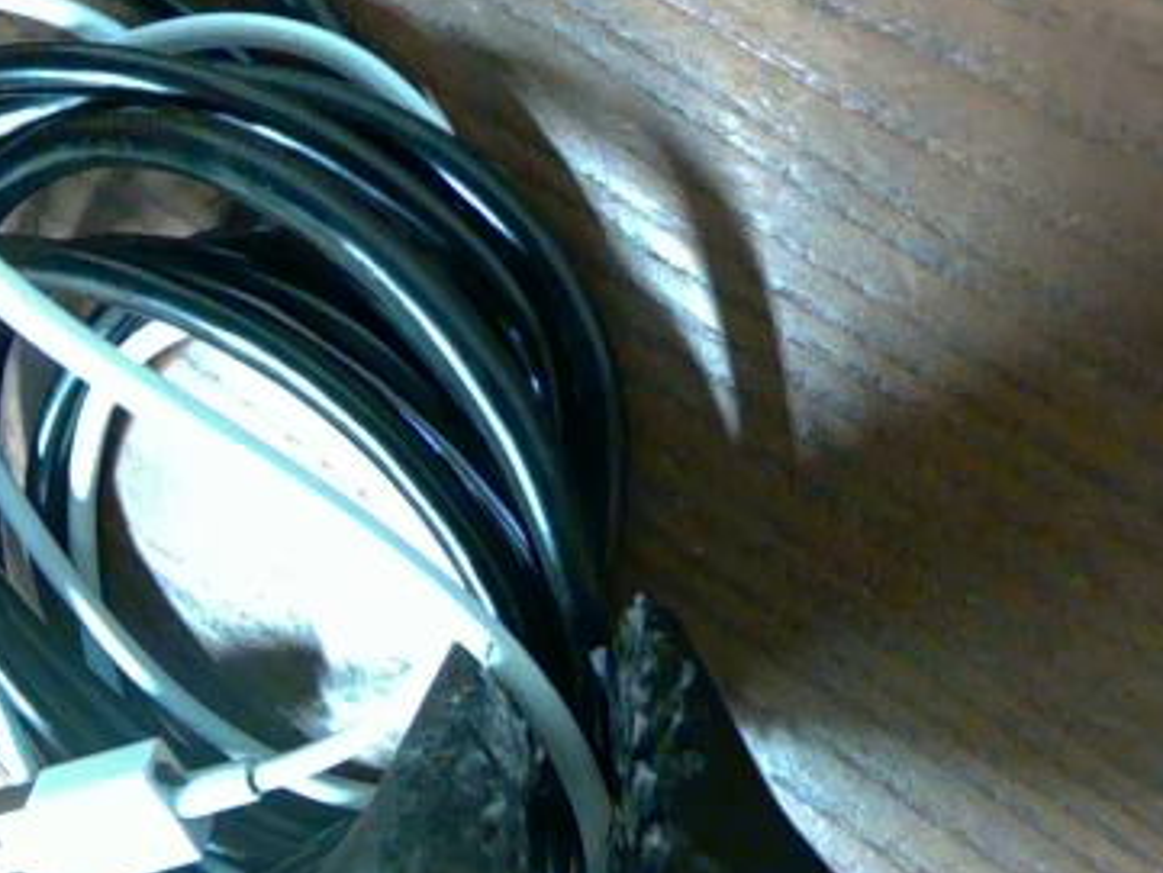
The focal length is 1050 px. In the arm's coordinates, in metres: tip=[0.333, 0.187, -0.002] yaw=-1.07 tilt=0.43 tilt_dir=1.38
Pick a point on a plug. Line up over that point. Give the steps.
Plug: at (72, 832)
Spot straight below the gripper: (574, 688)
Offset right in the picture ≈ -0.051 m
Offset up in the picture ≈ -0.018 m
Picture right, in the arm's axes = (cos(yaw), sin(yaw)) = (cos(-1.07), sin(-1.07)) = (0.480, -0.877)
Picture up, in the arm's axes = (-sin(yaw), cos(yaw)) = (0.877, 0.480)
Move = offset right * picture right + offset up * picture up = -0.051 * (0.480, -0.877) + (-0.018) * (0.877, 0.480) = (-0.040, 0.036) m
New position = tip + move = (0.333, 0.187) + (-0.040, 0.036) = (0.293, 0.223) m
Distance to move = sqrt((-0.040)^2 + 0.036^2) = 0.054 m
Lined up before moving (within 0.02 m)? 0.054 >= 0.02, so no
